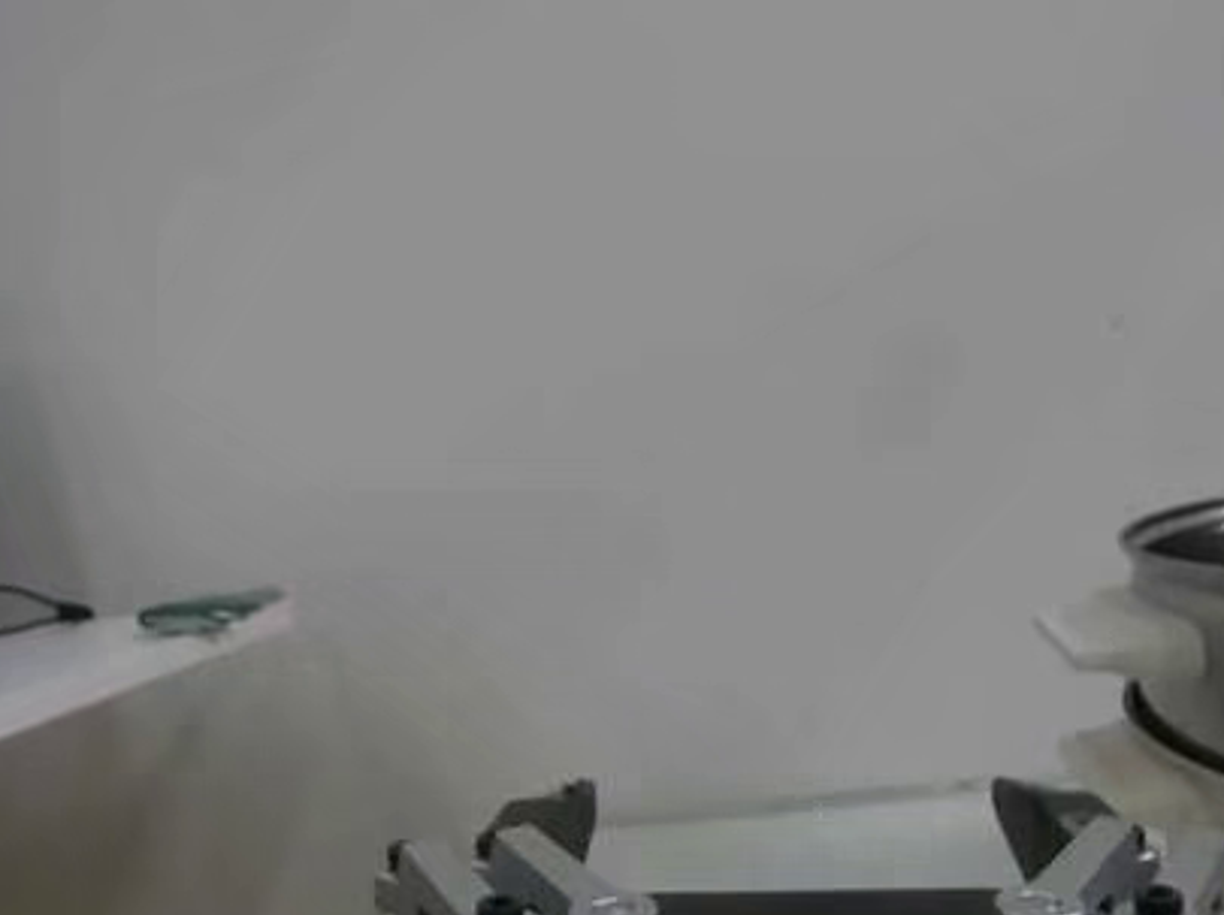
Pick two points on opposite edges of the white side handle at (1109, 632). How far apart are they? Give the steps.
True span ≈ 5.6 cm
Edge pixels: (1044, 632), (1198, 632)
Span in pixels = 1198 - 1044 = 154 px
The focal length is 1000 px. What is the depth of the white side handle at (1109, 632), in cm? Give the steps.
Distance from the camera = focal length · true span / span in pixels = 1000 · 5.6 / 154 = 36.4 cm
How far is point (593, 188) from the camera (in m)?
0.70
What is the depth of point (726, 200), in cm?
69.6
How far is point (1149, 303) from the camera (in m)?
0.68
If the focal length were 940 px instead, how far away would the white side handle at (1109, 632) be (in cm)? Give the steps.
Distance from the camera = focal length · true span / span in pixels = 940 · 5.6 / 154 = 34.2 cm
